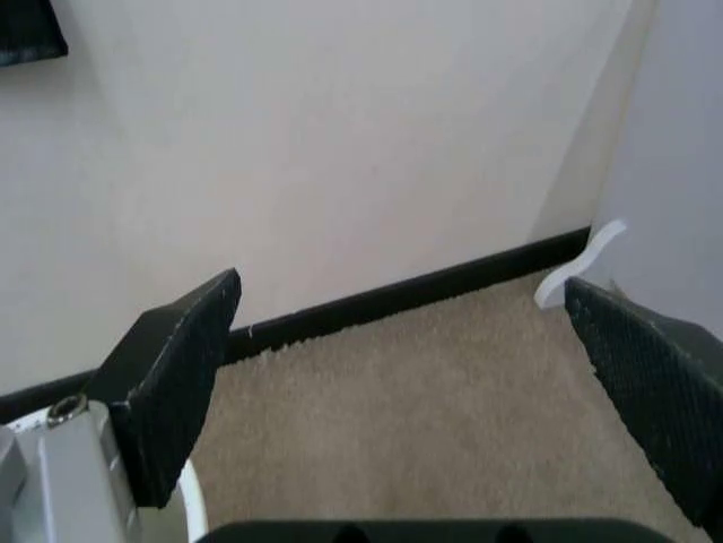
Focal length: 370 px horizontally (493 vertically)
Prompt: i need the depth for pixel (x=575, y=388)
A. 22 inches B. 52 inches C. 15 inches D. 34 inches
Response: A

Prompt: What's the length of the vector from pixel (x=418, y=67) to pixel (x=575, y=388)?
A. 32 inches B. 17 inches
Response: B

Prompt: Can you measure pixel (x=520, y=347) to pixel (x=586, y=141)?
A. 21 inches B. 11 inches
Response: B

Prompt: Find the depth of pixel (x=520, y=347).
A. 25 inches B. 13 inches
Response: A

Prompt: So how far is pixel (x=340, y=189) from pixel (x=44, y=325)?
A. 37 inches B. 73 inches C. 19 inches D. 10 inches
Response: C

